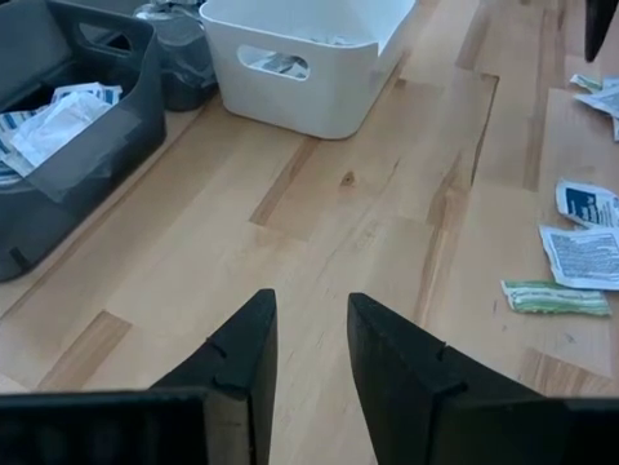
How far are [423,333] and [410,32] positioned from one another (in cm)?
47.5

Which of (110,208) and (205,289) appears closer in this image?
(205,289)

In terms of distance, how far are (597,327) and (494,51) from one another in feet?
1.058

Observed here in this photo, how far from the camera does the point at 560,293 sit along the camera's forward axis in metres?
0.266

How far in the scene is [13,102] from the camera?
0.343 m

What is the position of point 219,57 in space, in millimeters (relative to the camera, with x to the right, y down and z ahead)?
(-73, -141, 332)

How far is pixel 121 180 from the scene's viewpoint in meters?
0.318

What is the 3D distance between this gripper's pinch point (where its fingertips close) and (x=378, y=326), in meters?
0.027

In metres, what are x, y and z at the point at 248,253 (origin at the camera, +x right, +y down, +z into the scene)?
(-0.042, 0.014, 0.280)

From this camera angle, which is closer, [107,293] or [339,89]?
[107,293]

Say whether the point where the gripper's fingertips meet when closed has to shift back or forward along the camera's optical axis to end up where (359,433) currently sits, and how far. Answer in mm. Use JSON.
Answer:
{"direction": "forward", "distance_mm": 102}

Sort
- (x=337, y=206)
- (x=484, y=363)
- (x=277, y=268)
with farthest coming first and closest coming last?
(x=337, y=206)
(x=277, y=268)
(x=484, y=363)

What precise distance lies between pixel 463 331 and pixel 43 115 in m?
0.336

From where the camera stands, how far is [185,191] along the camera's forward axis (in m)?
0.314

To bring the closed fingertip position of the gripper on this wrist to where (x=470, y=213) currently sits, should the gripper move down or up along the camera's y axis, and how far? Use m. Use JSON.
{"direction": "up", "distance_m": 0.034}

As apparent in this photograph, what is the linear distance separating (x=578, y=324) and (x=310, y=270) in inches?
6.34

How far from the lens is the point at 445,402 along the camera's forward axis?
5.9 centimetres

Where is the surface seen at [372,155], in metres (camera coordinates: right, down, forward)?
(0.050, -0.063, 0.346)

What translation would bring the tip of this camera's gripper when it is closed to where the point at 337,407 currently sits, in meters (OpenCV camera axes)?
(0.012, 0.072, 0.110)

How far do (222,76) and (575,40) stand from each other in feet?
1.301

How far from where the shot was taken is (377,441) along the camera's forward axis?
85 mm

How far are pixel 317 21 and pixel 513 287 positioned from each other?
0.347 metres

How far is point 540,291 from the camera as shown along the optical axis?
26.7 cm

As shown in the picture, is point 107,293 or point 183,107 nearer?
point 107,293

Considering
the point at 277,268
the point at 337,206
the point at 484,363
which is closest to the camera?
the point at 484,363

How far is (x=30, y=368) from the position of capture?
225 mm

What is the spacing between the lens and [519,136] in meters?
0.367
